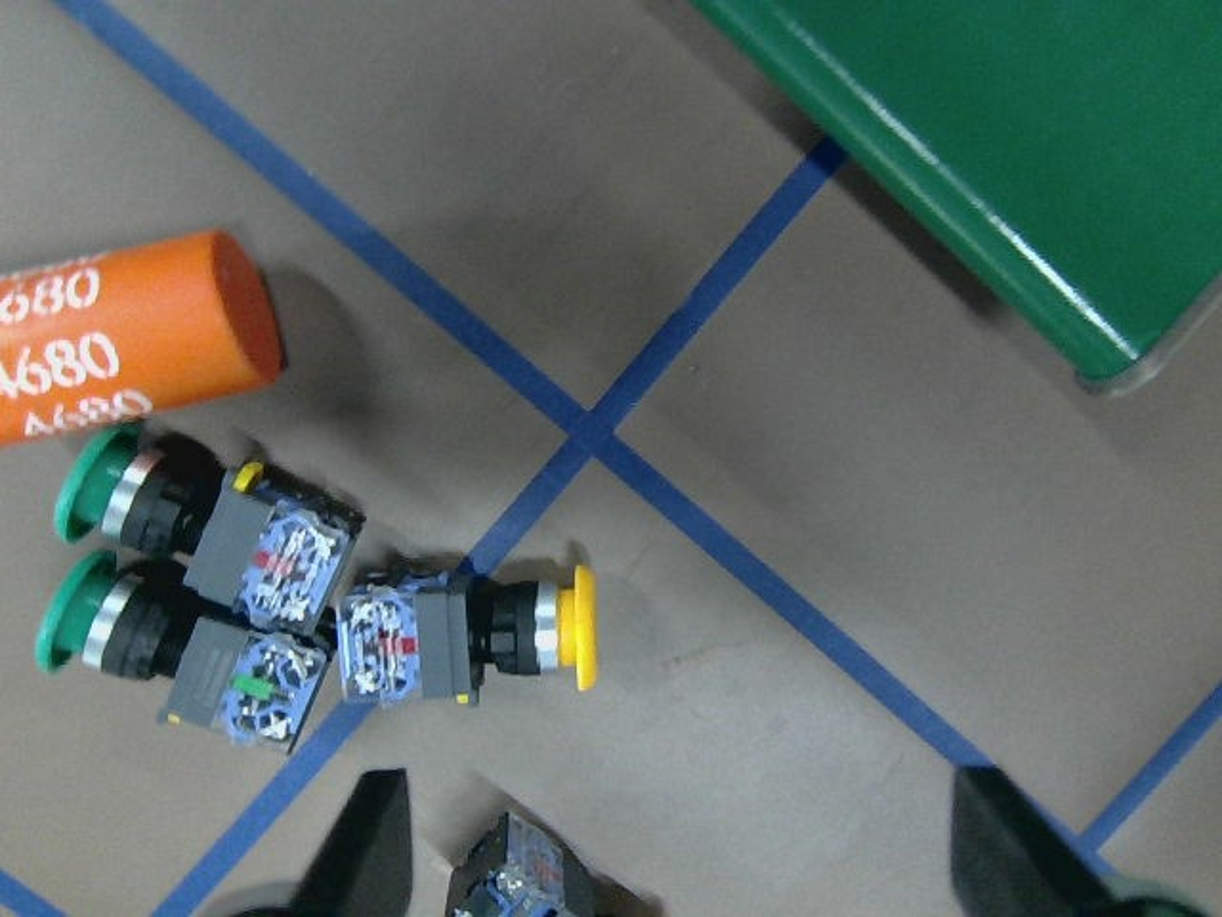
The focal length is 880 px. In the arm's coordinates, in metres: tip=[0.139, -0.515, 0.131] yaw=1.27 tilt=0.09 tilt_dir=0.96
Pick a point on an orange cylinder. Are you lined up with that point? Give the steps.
Orange cylinder: pixel (117, 335)
Spot straight below the gripper: (618, 581)
Error right in the image ≈ -0.132 m
Error up in the image ≈ 0.082 m
Image right, in the arm's axes = (cos(yaw), sin(yaw)) = (cos(1.27), sin(1.27)) = (0.296, 0.955)
Image up, in the arm's axes = (-sin(yaw), cos(yaw)) = (-0.955, 0.296)
Move = error right × image right + error up × image up = -0.132 × (0.296, 0.955) + 0.082 × (-0.955, 0.296) = (-0.117, -0.102) m
Goal = tip + move = (0.139, -0.515) + (-0.117, -0.102) = (0.022, -0.617) m
Length of the move = √((-0.117)² + (-0.102)²) = 0.155 m
Lined up (within 0.02 m)? 0.155 ≥ 0.02, so no
